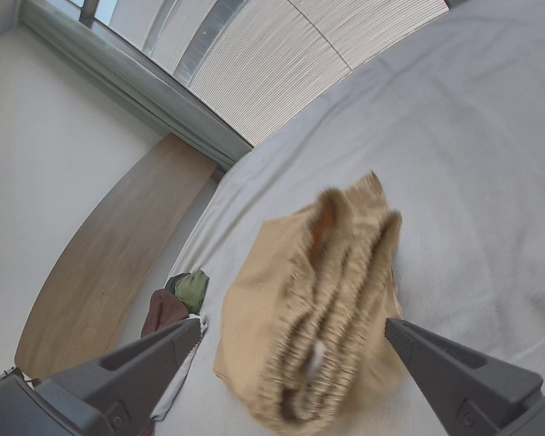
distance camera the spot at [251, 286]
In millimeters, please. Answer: 238mm.
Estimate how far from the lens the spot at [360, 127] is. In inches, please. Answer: 13.5in.
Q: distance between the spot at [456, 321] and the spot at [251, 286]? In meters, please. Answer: 0.208m.
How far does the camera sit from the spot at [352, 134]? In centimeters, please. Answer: 35.2cm.
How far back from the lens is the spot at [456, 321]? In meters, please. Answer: 0.092m.
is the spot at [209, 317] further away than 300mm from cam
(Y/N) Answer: Y.
